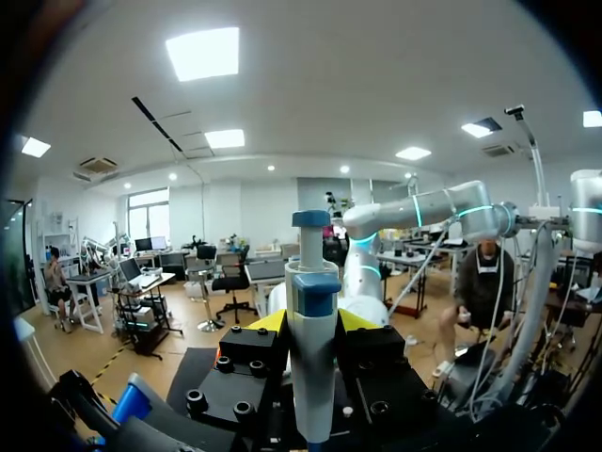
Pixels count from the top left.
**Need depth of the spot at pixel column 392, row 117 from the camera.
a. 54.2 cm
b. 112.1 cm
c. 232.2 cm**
c

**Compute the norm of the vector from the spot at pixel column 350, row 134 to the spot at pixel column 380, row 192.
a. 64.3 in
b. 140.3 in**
b

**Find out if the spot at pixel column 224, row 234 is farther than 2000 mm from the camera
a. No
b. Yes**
b

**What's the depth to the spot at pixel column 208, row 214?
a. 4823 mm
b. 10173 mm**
a

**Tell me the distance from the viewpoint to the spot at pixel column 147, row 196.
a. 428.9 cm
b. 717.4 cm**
a

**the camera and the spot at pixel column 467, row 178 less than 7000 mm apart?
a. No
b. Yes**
b

